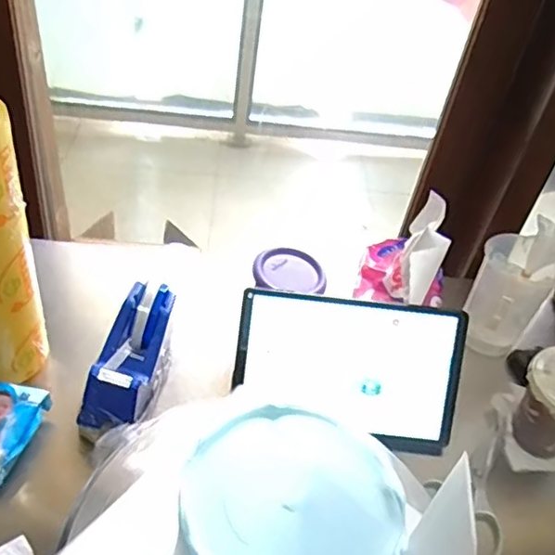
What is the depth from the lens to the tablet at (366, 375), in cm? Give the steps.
Opposite edges: (234, 357), (459, 387)
Real size across the line of sight ≈ 24.5 cm
Size in the image = √((459 − 234)² + (387 − 357)²) = 227 px
Focal length ≈ 610 px
Distance = focal length × real size ÷ size in the image = 610 × 24.5 ÷ 227 = 65.8 cm
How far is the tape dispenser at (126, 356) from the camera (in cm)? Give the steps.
Opposite edges: (146, 282), (109, 428)
Real size across the line of sight ≈ 16.1 cm
Size in the image = √((146 − 109)² + (428 − 282)²) = 151 px
Distance = focal length × real size ÷ size in the image = 610 × 16.1 ÷ 151 = 65.0 cm
